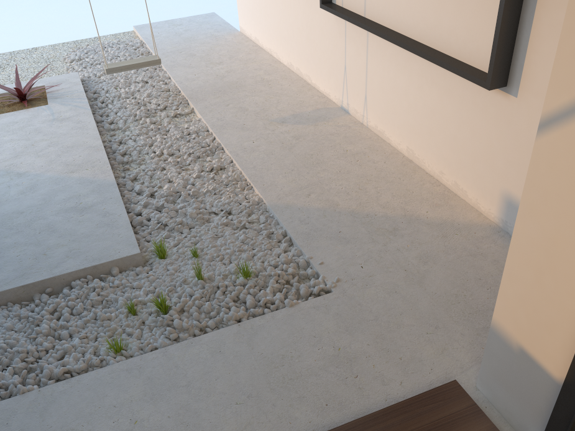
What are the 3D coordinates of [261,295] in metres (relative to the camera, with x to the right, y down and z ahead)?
(-0.13, 0.40, 2.74)

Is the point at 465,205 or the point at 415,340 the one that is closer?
the point at 415,340

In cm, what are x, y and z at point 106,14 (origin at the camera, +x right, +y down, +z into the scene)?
(-341, -377, 1073)

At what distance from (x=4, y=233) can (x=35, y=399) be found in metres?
1.33

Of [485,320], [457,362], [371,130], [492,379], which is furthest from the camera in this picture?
[371,130]

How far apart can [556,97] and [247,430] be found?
5.10ft

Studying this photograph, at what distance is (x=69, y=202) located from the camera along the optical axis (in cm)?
351

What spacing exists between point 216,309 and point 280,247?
24.6 inches

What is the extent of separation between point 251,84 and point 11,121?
2.10 m

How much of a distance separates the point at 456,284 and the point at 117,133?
10.2 feet

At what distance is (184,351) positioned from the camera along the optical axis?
2.45 meters

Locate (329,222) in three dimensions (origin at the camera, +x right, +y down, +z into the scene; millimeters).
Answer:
(245, 44, 3244)

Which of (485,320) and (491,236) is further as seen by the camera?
(491,236)

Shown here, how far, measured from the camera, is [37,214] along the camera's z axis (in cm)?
340

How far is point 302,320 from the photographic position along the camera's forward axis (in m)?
2.57

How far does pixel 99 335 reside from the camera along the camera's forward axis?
8.47 feet

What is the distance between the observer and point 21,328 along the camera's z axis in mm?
2665

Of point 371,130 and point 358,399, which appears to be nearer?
point 358,399

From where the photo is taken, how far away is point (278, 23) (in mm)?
5480

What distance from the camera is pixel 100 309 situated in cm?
274

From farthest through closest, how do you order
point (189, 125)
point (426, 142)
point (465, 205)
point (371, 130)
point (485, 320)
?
point (189, 125), point (371, 130), point (426, 142), point (465, 205), point (485, 320)

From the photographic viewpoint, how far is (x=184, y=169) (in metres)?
3.99

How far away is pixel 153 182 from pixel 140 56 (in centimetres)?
284
